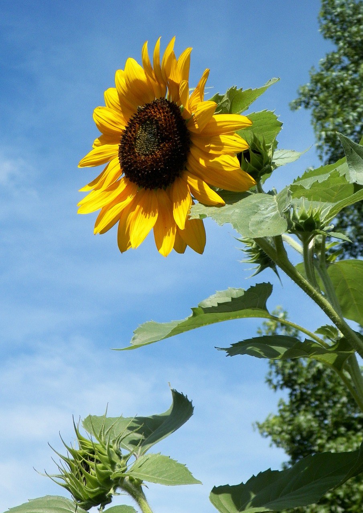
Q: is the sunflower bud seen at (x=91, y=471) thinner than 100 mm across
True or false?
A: True.
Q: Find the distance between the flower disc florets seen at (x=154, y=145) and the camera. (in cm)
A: 68.1
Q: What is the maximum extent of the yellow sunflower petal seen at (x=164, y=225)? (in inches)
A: 2.2
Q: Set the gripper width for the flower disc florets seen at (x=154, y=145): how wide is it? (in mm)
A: 75
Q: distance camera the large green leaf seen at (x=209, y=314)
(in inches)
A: 24.2
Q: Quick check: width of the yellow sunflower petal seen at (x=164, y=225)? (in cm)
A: 1.7
